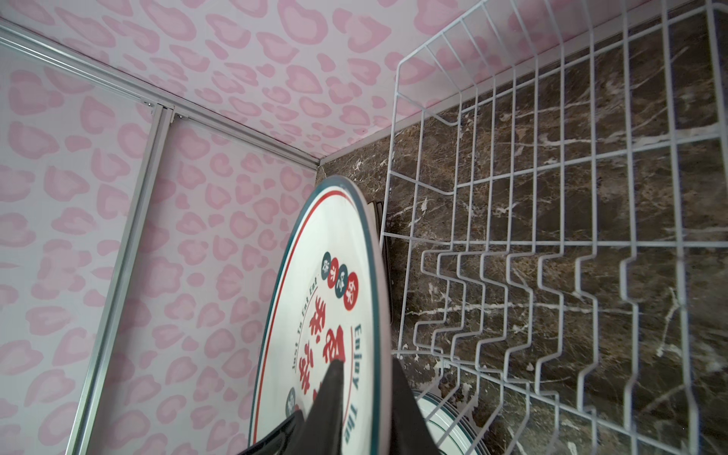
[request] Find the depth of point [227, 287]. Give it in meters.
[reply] 0.693 meters, roughly.
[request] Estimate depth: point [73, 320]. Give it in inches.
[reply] It's roughly 20.3 inches from the lens.
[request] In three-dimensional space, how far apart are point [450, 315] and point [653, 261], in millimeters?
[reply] That's roughly 213 millimeters.
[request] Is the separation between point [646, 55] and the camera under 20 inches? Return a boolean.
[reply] true
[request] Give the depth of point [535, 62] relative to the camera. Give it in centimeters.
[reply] Depth: 34.2 centimeters.
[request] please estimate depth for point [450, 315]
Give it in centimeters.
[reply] That's 36.7 centimeters.
